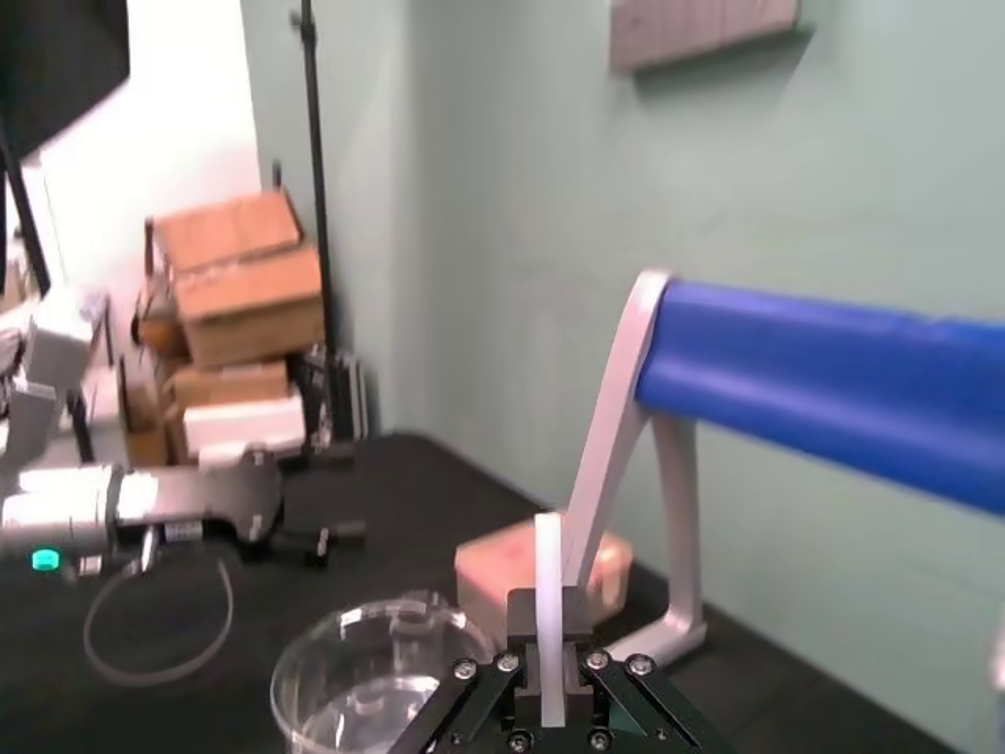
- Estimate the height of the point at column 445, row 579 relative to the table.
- It's 0.0 cm up.
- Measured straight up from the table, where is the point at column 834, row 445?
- Its height is 21.0 cm.
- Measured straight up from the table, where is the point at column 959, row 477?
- It's 21.1 cm up.
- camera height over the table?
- It's 30.2 cm up.
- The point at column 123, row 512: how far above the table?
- Its height is 12.9 cm.
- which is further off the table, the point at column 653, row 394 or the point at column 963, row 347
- The point at column 963, row 347 is higher.
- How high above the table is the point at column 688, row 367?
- It's 22.8 cm up.
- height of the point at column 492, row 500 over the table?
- Its height is 0.0 cm.
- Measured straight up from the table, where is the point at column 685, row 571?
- Its height is 6.6 cm.
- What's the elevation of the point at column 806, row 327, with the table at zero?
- It's 25.7 cm up.
